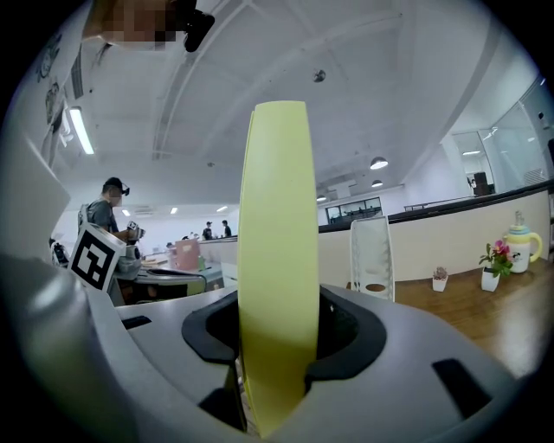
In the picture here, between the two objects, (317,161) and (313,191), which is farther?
(317,161)

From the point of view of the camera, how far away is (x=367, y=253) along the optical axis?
285 millimetres

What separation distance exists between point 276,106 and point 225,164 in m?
4.462

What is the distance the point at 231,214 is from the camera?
5.373 m

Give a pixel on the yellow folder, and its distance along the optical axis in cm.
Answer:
[278,259], 7.3 cm

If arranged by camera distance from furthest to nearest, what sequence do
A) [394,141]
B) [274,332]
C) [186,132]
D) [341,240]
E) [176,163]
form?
[394,141], [176,163], [186,132], [341,240], [274,332]

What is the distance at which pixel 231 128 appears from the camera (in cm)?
257.6

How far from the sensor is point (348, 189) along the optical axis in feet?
19.004

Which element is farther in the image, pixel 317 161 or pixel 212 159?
pixel 317 161

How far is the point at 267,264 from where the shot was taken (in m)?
0.073

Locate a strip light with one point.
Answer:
(80,130)

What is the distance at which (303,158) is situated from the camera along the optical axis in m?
0.081

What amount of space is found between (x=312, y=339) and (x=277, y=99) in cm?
333.2

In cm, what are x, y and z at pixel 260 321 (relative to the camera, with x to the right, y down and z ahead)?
(-1.4, 6.2, 6.8)

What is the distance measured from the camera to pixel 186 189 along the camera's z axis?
3.182m

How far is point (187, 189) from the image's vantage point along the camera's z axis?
3.201m

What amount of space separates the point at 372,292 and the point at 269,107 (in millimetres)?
406

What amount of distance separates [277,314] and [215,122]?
342.9 cm

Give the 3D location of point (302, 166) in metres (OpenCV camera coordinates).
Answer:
(0.012, -0.035, 0.080)
